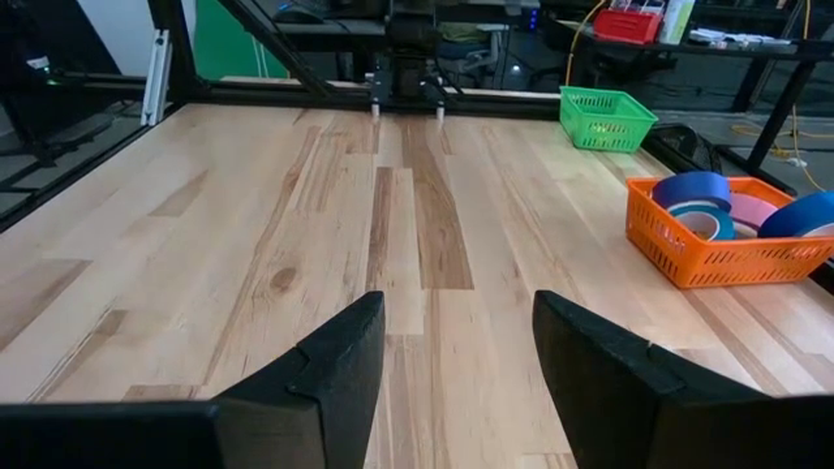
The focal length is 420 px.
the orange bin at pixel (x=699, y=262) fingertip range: 30.7 centimetres.
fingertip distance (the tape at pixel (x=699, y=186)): 34.8 centimetres.
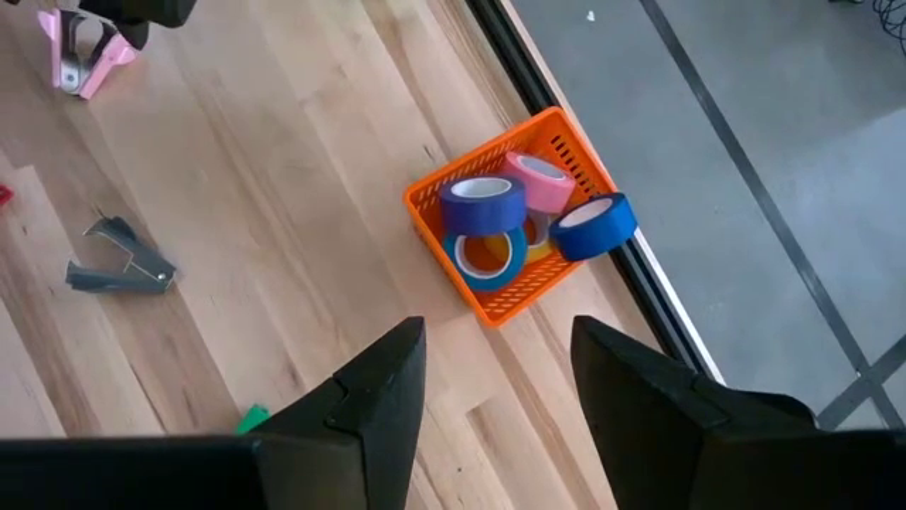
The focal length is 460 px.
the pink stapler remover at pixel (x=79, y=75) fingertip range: 36.8 centimetres.
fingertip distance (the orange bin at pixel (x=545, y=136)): 29.7 centimetres.
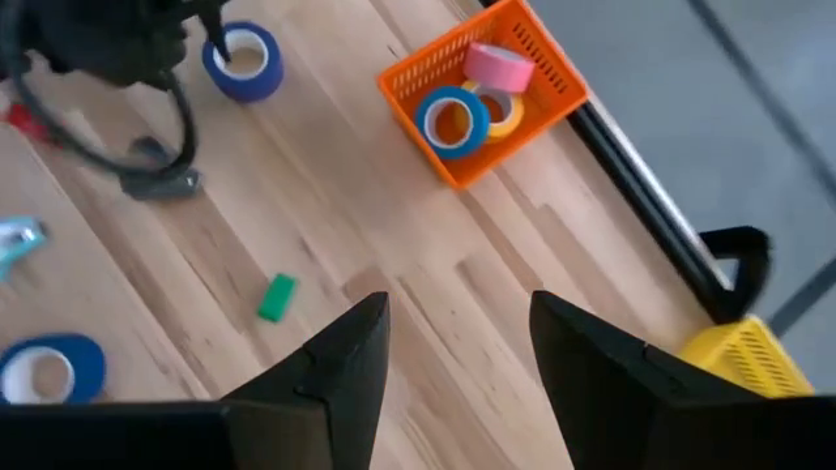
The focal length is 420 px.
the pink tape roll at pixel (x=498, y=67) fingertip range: 30.1 centimetres.
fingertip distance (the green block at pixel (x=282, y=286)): 26.7 centimetres.
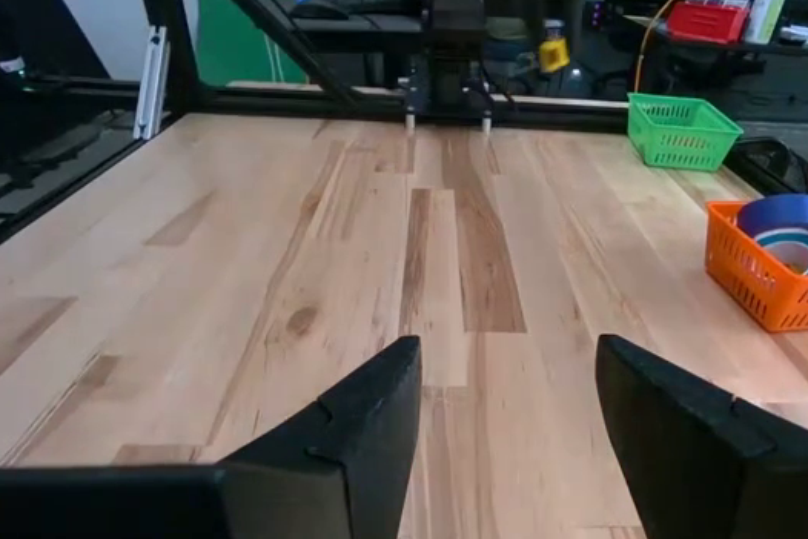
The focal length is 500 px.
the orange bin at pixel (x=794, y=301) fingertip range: 31.0 centimetres.
